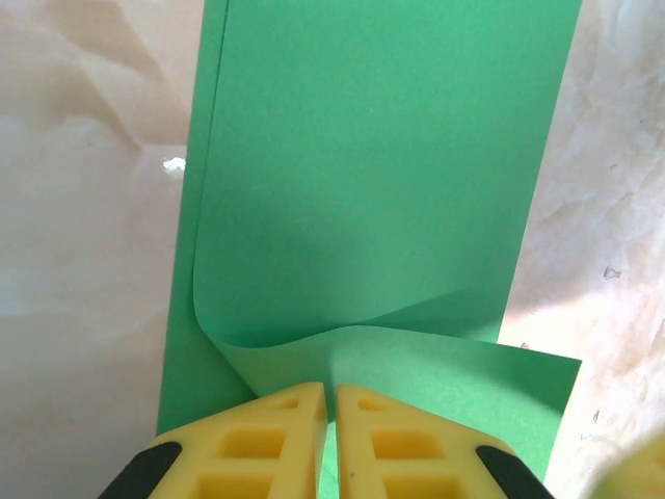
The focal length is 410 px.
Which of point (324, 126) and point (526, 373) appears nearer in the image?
point (324, 126)

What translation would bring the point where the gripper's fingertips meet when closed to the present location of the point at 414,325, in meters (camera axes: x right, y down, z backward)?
(0.022, -0.015, -0.012)

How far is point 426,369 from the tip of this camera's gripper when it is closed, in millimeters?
29

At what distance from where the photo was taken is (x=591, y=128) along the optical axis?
128mm

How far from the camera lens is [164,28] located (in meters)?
0.062

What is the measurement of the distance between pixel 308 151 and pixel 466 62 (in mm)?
46

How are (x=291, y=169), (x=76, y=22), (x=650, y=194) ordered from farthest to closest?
(x=650, y=194) > (x=291, y=169) > (x=76, y=22)

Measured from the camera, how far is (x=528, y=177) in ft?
0.382

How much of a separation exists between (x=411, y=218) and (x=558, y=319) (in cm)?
8.4

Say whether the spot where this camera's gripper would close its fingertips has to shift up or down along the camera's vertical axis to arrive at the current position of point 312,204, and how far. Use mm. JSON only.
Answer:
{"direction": "up", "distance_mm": 44}

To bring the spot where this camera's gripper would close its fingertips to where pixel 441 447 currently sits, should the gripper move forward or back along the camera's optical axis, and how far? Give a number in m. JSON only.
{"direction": "back", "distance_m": 0.030}

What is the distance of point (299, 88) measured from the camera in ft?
0.244

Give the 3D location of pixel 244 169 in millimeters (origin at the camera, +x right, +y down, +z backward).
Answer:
(-14, -15, -73)

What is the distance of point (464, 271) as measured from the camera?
112 mm

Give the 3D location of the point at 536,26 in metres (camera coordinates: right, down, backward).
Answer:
(0.054, -0.058, -0.104)

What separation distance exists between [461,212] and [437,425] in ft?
0.183

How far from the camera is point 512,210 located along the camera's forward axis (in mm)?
116

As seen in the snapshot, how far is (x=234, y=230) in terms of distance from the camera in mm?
74

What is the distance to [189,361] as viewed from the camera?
0.248 feet

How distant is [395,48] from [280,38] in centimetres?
2.6

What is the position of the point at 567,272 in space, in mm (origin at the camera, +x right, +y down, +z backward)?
(84, 7, -140)

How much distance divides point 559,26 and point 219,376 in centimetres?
12.3

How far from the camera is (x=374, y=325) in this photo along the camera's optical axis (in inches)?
3.84

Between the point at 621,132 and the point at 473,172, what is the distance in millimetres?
75

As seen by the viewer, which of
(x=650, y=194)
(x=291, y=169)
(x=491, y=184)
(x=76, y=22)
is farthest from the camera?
(x=650, y=194)

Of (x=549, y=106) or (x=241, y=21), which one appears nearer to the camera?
(x=241, y=21)

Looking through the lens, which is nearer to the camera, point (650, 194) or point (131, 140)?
point (131, 140)
